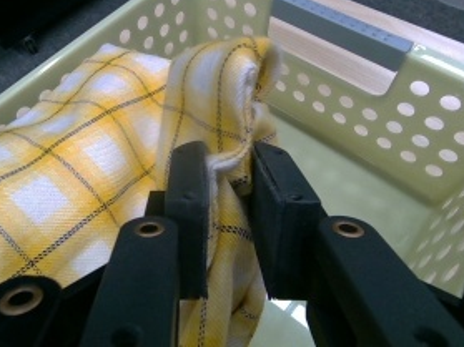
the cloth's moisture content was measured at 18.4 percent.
Looking at the grey handle strip at 341,29, how wide is it, in centimetres?
Answer:
1.5 cm
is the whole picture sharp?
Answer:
no, it's a bit soft, with some blur around the gripper tips and the cloth.
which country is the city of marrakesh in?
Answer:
morocco
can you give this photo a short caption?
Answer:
gripper holding a checked cloth over a basket
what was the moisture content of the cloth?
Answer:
18.4 percent
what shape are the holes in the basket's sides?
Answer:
round
